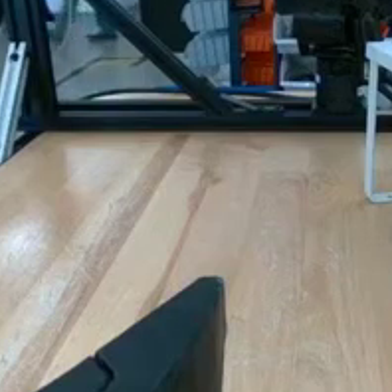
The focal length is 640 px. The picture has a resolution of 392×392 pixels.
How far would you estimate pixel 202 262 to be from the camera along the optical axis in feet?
1.557

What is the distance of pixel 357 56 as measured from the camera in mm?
705

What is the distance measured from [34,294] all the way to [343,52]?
1.436 feet

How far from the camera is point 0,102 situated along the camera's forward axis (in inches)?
29.28

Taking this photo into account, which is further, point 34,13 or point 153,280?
point 34,13

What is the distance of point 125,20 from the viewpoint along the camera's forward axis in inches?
28.70

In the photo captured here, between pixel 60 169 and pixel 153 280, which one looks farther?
pixel 60 169

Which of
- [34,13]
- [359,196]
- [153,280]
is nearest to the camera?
[153,280]

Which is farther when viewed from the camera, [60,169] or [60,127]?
[60,127]

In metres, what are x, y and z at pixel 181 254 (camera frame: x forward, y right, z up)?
(0.490, -0.010, -0.044)

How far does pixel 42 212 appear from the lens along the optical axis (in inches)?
22.87

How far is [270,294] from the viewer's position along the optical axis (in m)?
0.427

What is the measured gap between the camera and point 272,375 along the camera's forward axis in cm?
35.1

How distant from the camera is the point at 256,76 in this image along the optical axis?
2.901 metres

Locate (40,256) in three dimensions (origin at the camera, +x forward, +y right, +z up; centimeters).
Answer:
(50.5, -11.7, -4.6)

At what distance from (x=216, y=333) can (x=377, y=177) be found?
542 millimetres

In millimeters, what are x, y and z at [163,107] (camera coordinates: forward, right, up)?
(806, -38, 110)

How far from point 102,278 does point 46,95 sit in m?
0.390

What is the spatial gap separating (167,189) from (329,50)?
0.844 ft

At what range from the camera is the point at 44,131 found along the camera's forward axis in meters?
0.808

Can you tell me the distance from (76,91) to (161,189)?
37.3cm

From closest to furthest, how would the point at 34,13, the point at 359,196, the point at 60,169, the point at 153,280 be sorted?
the point at 153,280 < the point at 359,196 < the point at 60,169 < the point at 34,13

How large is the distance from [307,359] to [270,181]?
27.4 centimetres
